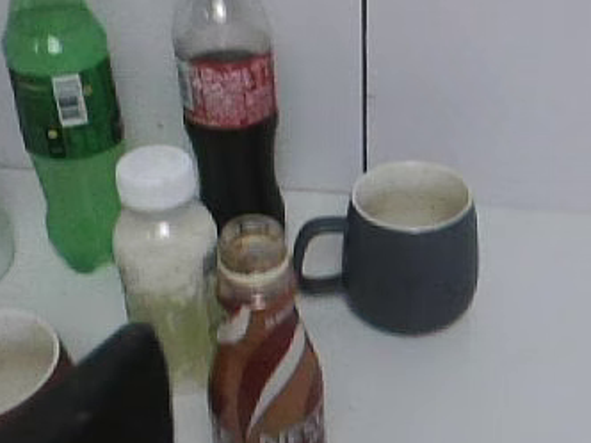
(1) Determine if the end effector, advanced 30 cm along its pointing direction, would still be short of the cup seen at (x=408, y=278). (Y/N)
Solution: Y
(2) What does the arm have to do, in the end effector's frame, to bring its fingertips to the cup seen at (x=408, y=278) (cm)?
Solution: right by 1.0; down by 18.4; forward by 36.0
